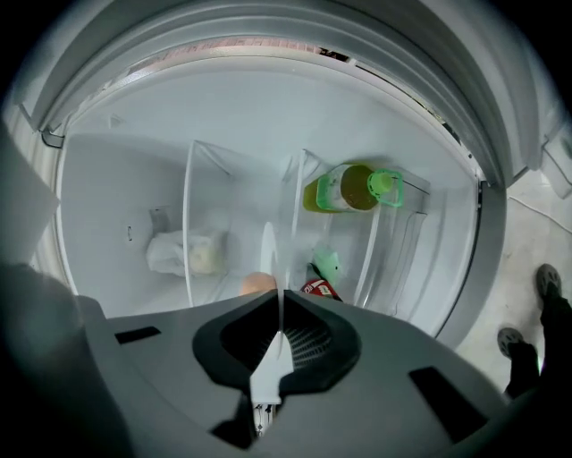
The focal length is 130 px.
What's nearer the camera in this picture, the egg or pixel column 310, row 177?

the egg

